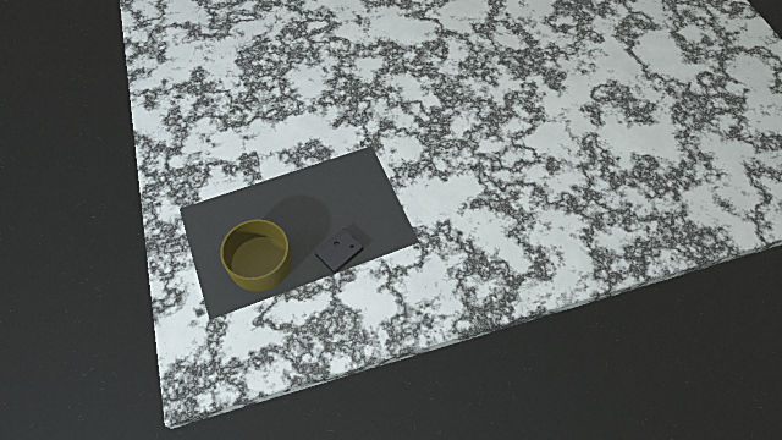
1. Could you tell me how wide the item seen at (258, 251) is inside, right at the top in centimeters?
9.4
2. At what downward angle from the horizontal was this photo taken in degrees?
61
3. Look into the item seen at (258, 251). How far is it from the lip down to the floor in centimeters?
4.8
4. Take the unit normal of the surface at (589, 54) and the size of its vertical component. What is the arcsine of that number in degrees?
90
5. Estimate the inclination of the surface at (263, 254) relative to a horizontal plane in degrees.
0
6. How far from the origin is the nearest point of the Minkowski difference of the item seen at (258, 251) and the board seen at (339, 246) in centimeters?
3.7
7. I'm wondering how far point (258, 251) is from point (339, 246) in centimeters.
12.9
